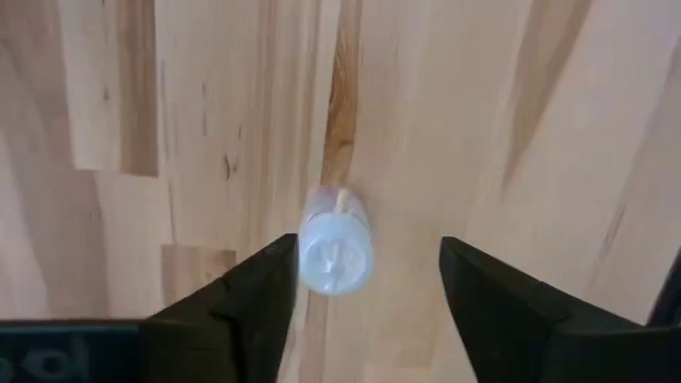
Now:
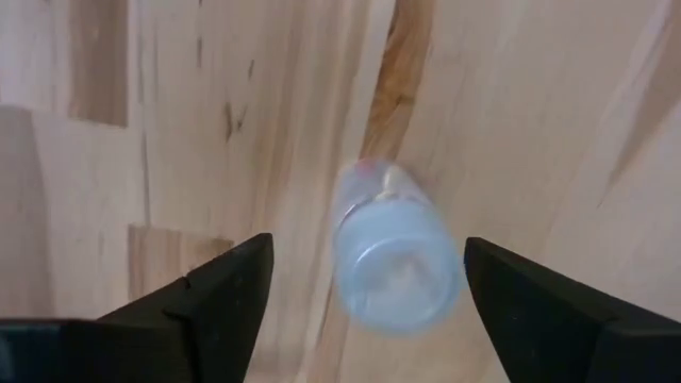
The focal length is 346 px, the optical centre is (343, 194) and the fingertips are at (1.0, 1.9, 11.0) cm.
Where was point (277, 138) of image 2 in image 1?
[261, 176]
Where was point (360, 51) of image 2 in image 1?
[311, 115]
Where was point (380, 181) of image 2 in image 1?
[335, 201]
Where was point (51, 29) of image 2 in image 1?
[108, 118]
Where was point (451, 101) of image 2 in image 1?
[379, 141]
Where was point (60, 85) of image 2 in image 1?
[114, 153]
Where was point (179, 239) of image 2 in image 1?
[198, 253]
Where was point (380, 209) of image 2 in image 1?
[330, 216]
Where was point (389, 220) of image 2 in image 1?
[334, 224]
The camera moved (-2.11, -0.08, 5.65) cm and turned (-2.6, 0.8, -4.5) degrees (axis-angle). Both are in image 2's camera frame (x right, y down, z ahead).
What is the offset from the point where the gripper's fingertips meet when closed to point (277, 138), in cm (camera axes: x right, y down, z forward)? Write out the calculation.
Match in image 1: (261, 176)
Lens distortion: small
Corrected for the turn = (261, 176) rotated by (2.6, -0.8, 4.5) degrees = (258, 154)
Parallax in x = 258 - 277 = -19 px
Pixels from centre = 258 - 343 = -85 px
Depth = (focal length · move right - pixels from centre · move ahead) / parallax = (346 · (-2.11) - (-85) · 5.65) / (-19) = (-730.06 - (-480.25)) / (-19) = -249.81 / (-19) = 13.1 cm
Right of the camera = (x - centre x) · depth / focal length = (277 - 343) · 13.1 / 346 = -2.5 cm
Down from the camera = (y - centre y) · depth / focal length = (138 - 194) · 13.1 / 346 = -2.1 cm
Offset = (right, down, depth) - fingertips = (-2.5, -2.1, 13.1) - (1.0, 1.9, 11.0) = (-3.5, -4.0, 2.1) cm
Would closing now pinch that exact spot? no
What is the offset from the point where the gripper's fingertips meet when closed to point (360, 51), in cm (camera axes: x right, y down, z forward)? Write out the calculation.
Match in image 1: (311, 115)
Lens distortion: small
Corrected for the turn = (311, 115) rotated by (2.6, -0.8, 4.5) degrees = (313, 96)
Parallax in x = 313 - 360 = -47 px
Pixels from centre = 313 - 343 = -30 px
Depth = (focal length · move right - pixels from centre · move ahead) / parallax = (346 · (-2.11) - (-30) · 5.65) / (-47) = (-730.06 - (-169.5)) / (-47) = -560.56 / (-47) = 11.9 cm
Right of the camera = (x - centre x) · depth / focal length = (360 - 343) · 11.9 / 346 = 0.6 cm
Down from the camera = (y - centre y) · depth / focal length = (51 - 194) · 11.9 / 346 = -4.9 cm
Offset = (right, down, depth) - fingertips = (0.6, -4.9, 11.9) - (1.0, 1.9, 11.0) = (-0.4, -6.8, 0.9) cm
Would closing now pinch that exact spot? no
